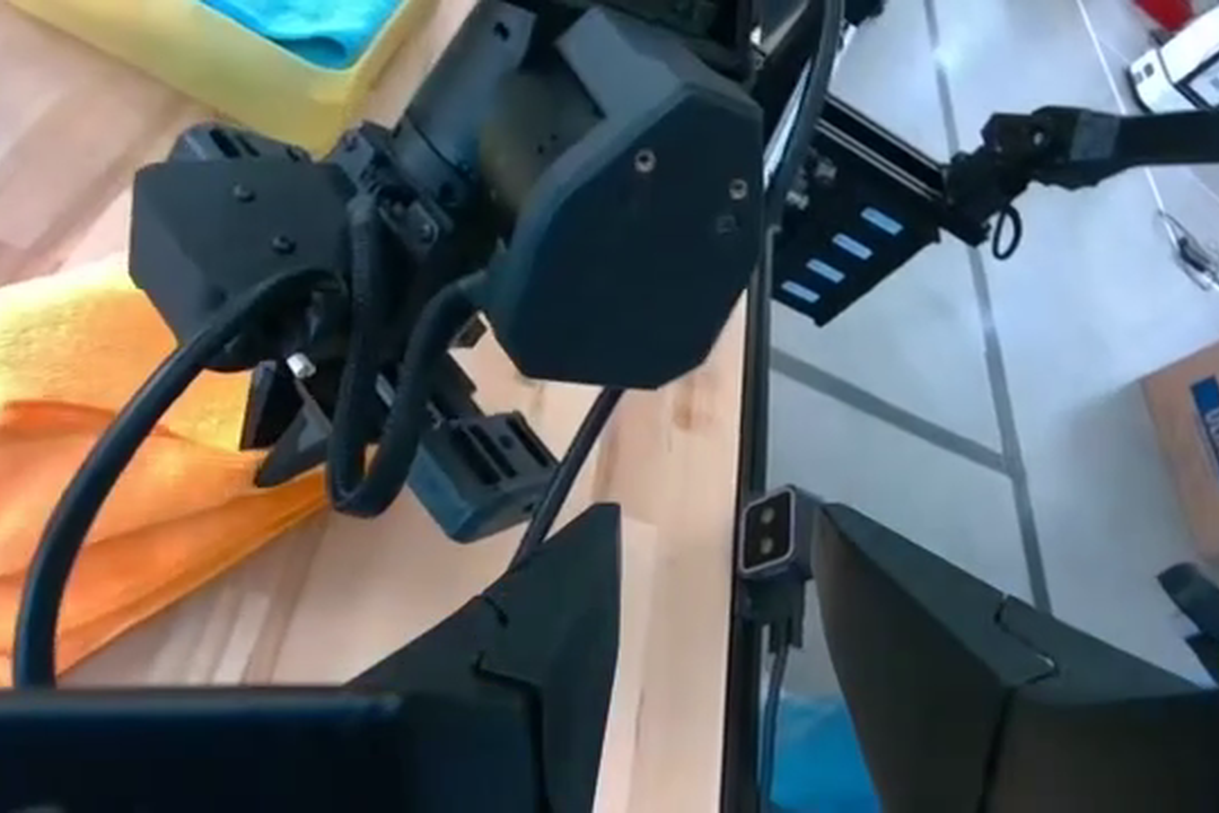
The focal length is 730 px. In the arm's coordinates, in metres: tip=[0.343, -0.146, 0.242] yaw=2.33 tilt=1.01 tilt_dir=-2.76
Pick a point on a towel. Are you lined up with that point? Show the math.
Towel: at (53, 346)
Going straight down, the gripper lands at: (376, 746)
Gap right in the picture ≈ -0.154 m
Gap up in the picture ≈ 0.130 m
Picture right, in the arm's axes = (cos(yaw), sin(yaw)) = (cos(2.33), sin(2.33)) = (-0.688, 0.725)
Picture up, in the arm's axes = (-sin(yaw), cos(yaw)) = (-0.725, -0.688)
Move = gap right * picture right + gap up * picture up = -0.154 * (-0.688, 0.725) + 0.130 * (-0.725, -0.688) = (0.012, -0.201) m
Target = tip + move = (0.343, -0.146) + (0.012, -0.201) = (0.355, -0.347) m
Distance to move = sqrt(0.012^2 + (-0.201)^2) = 0.201 m
Lined up (within 0.02 m)? 0.201 >= 0.02, so no
